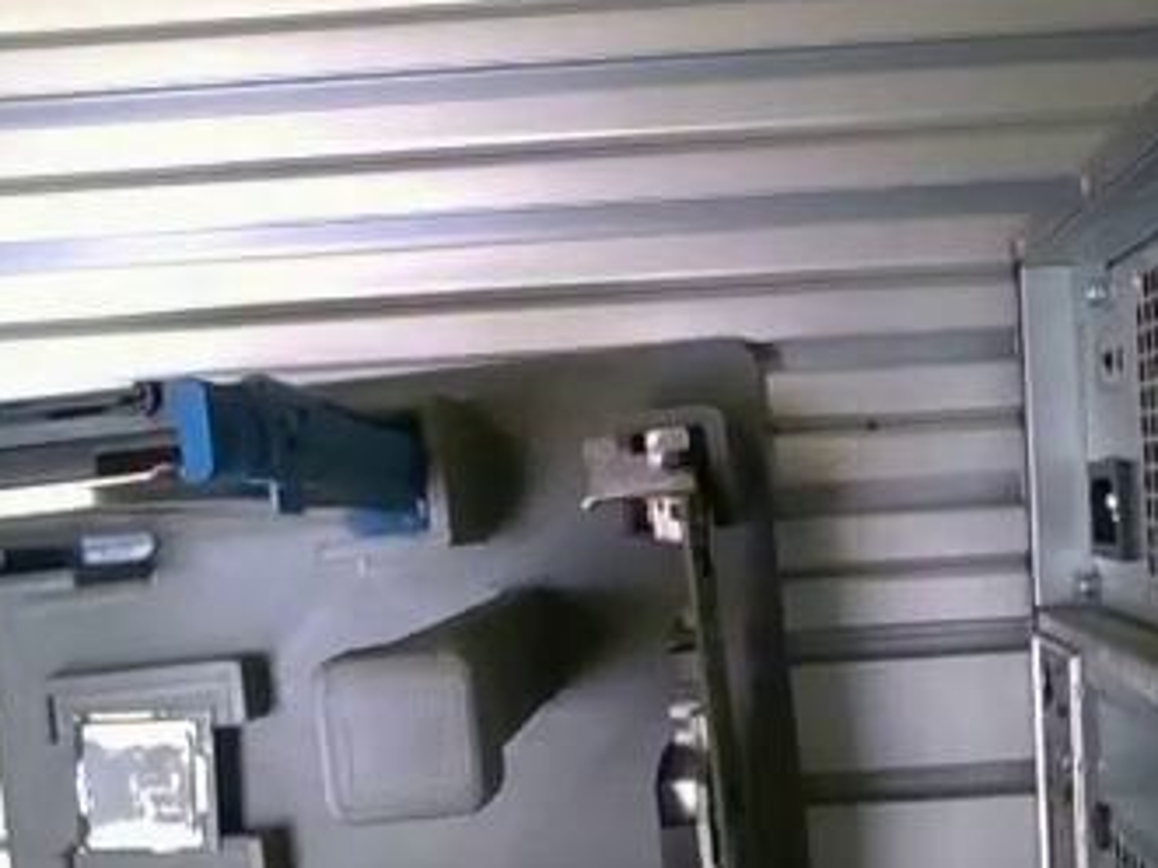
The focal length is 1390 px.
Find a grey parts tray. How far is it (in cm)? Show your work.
Location: (530, 834)
Edge pixels: (4, 777), (786, 682)
Size in pixels = sqrt((786 - 4)^2 + (777 - 682)^2) = 788 px
Actual size: about 21.4 cm
Distance from the camera = focal length * actual size / size in pixels = 1390 * 21.4 / 788 = 37.7 cm
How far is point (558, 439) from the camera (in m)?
0.37
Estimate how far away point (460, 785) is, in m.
0.23
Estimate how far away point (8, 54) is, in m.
0.38
